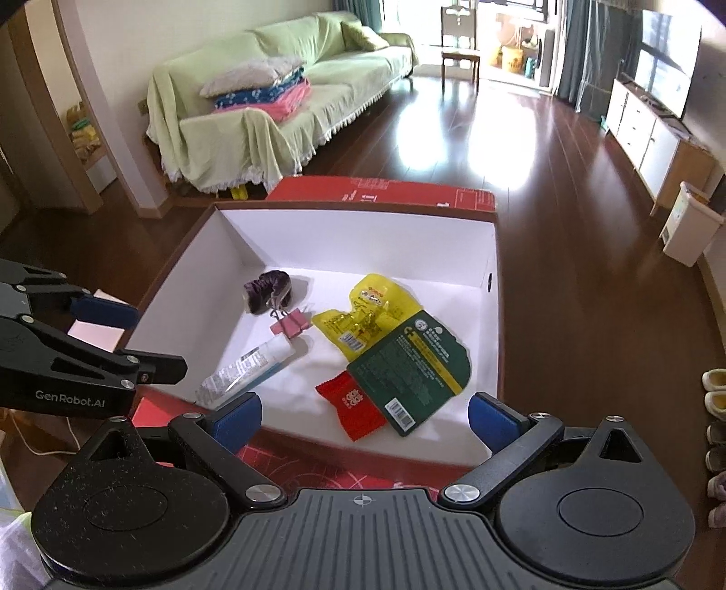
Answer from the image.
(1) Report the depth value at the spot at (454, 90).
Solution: 9.0 ft.
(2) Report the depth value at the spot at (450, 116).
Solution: 7.6 ft.
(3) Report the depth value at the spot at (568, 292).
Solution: 4.0 ft.
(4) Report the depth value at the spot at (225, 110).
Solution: 4.6 ft.
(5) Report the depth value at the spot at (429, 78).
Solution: 10.0 ft.
